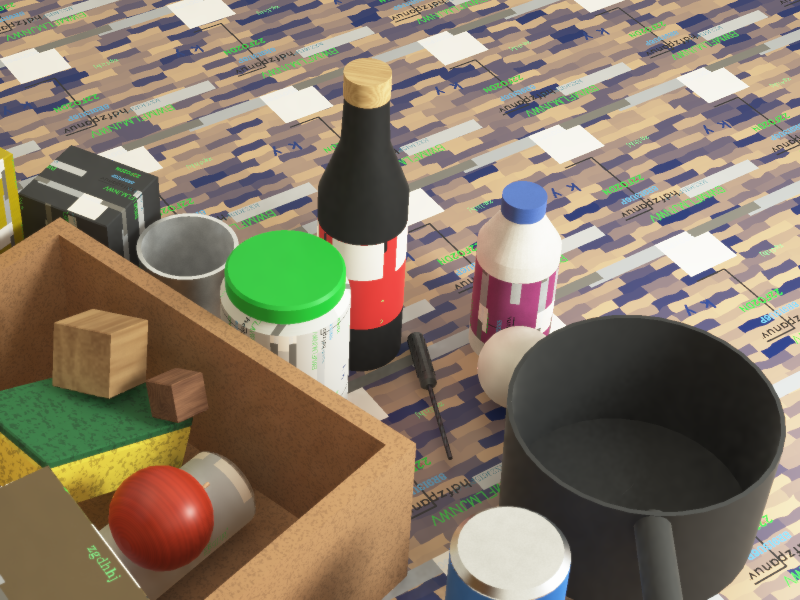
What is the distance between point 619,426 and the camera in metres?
1.19

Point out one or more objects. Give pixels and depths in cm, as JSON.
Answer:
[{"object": "screwdriver", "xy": [426, 377], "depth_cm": 120.4}, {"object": "cube", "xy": [177, 395], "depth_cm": 105.1}]

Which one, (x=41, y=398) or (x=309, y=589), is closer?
(x=309, y=589)

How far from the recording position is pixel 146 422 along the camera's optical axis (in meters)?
1.06

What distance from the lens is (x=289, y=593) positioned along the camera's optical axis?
0.97 meters

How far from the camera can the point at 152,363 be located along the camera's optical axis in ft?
3.74

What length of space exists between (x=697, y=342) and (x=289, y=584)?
0.33 meters

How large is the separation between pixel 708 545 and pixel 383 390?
0.885ft

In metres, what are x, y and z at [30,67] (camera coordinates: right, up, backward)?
(-0.309, 0.194, -1.472)

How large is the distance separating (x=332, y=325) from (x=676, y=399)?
0.810 feet

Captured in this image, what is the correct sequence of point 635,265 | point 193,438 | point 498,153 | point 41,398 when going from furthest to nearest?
1. point 498,153
2. point 635,265
3. point 193,438
4. point 41,398

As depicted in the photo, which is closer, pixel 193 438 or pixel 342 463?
pixel 342 463

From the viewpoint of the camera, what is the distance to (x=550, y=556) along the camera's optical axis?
951 millimetres

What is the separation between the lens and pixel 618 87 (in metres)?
1.49

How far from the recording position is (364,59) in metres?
1.10

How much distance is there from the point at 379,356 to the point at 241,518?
0.19 metres

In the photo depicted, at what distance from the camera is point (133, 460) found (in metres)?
1.06

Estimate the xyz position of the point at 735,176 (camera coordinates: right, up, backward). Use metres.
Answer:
(0.267, 0.098, -1.402)
